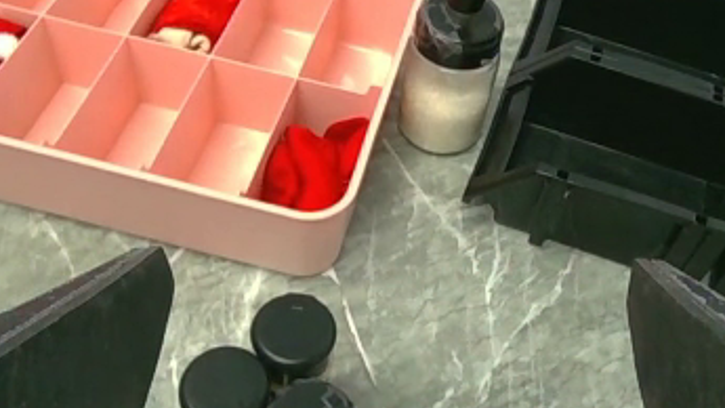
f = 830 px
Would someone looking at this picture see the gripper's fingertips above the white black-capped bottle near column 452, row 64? no
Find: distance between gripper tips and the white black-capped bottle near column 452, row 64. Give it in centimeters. ~40.2 centimeters
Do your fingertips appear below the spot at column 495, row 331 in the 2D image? no
